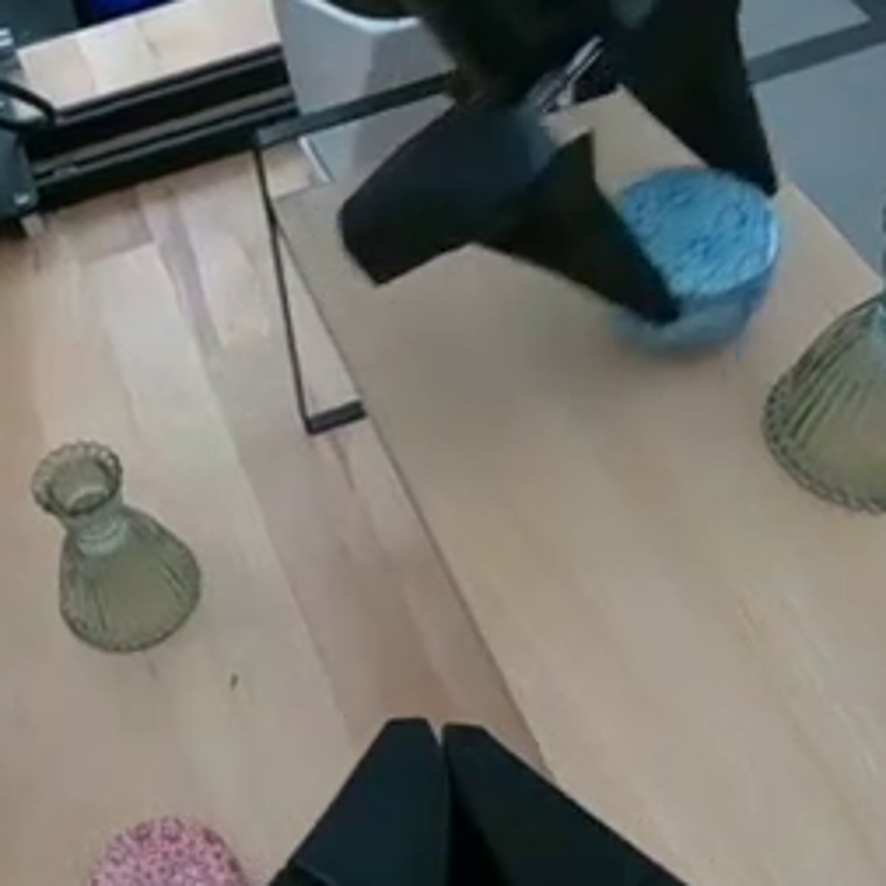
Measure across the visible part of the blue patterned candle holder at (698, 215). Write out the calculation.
Real size ≈ 6.1 cm
Opposite edges: (698, 169), (698, 348)
Size in pixels = 348 - 169 = 179 px
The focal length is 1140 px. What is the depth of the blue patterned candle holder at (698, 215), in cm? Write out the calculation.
Distance from the camera = focal length × real size / size in pixels = 1140 × 6.1 / 179 = 38.8 cm
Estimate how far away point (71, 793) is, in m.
0.502
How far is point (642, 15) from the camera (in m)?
0.364
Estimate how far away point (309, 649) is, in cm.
52.8
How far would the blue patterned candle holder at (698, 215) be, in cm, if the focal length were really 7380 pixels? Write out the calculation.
Distance from the camera = focal length × real size / size in pixels = 7380 × 6.1 / 179 = 251.5 cm
